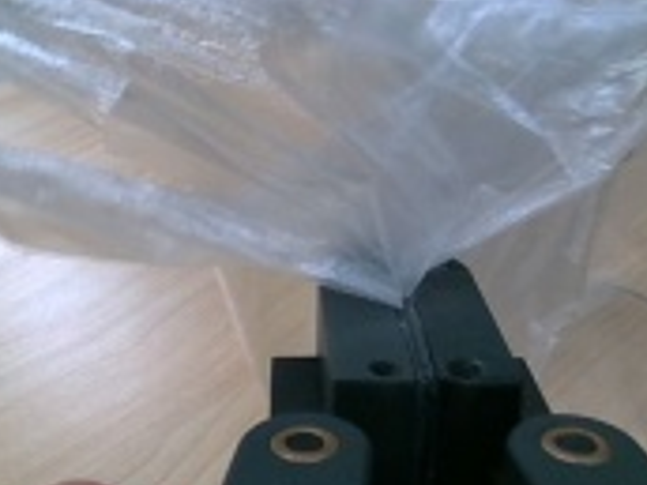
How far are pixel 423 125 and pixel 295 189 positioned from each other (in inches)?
0.82

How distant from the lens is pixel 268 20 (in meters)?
0.125

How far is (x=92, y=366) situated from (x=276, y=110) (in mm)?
197

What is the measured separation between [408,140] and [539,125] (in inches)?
0.74

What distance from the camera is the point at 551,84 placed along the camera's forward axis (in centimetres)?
11.8

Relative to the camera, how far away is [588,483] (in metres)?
0.066

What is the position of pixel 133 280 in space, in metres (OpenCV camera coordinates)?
(-0.078, 0.015, 0.332)

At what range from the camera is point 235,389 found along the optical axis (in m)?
0.275

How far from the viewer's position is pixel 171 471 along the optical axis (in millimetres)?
250

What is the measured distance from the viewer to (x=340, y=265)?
110 mm

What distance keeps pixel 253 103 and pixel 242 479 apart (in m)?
0.072

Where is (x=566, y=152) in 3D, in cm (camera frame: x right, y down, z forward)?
(3.4, -1.3, 11.7)

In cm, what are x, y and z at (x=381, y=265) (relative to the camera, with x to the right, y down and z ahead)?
(0.8, 0.3, 11.1)

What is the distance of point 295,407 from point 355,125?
4.9 centimetres

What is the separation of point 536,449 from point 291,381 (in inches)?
1.17

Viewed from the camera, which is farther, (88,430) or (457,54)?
(88,430)

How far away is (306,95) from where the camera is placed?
0.123 metres

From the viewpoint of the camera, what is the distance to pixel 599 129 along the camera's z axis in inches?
4.57

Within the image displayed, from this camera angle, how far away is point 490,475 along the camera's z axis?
8.0 cm
